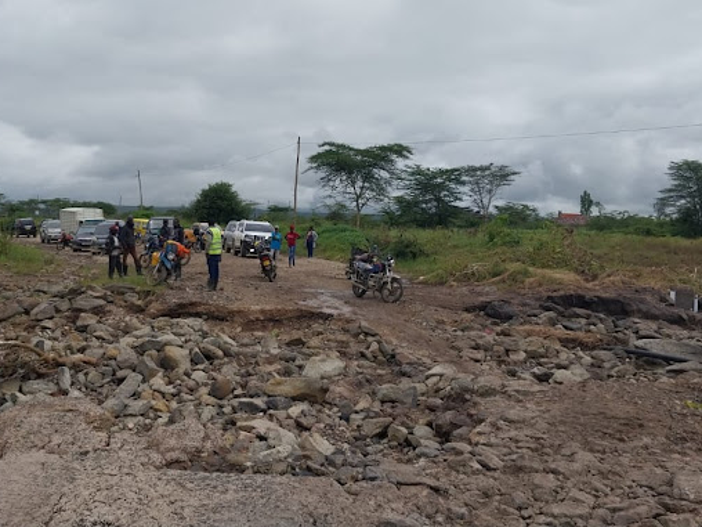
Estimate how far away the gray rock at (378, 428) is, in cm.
638.3
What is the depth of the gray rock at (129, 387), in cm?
720.7
